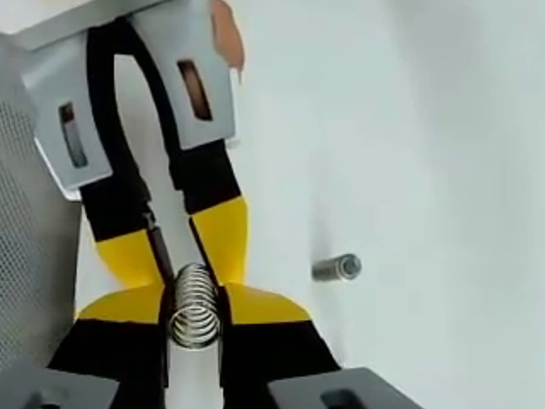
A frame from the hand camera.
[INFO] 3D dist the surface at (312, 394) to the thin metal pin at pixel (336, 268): 6.1 inches
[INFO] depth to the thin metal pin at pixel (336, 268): 8.4 inches
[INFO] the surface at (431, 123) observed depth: 11.8 inches
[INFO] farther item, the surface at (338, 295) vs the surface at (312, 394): The surface at (338, 295)
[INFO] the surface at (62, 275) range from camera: 9.7 inches
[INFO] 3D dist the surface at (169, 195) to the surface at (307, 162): 4.2 inches
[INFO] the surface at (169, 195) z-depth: 10.0 inches
